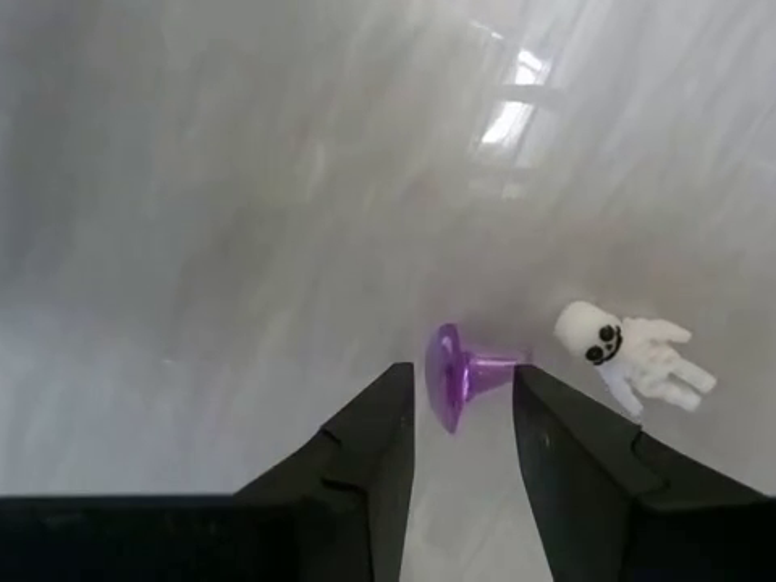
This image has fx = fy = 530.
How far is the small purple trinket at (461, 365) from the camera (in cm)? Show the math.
Physical span ≈ 1.8 cm
Endpoints: (433, 333), (485, 391)
Span in pixels = √((485 - 433)² + (391 - 333)²) = 78 px
Depth = focal length · physical span / span in pixels = 530 · 1.8 / 78 = 12.2 cm
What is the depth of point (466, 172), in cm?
10.3
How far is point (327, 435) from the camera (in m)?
0.073
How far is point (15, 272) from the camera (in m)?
0.104
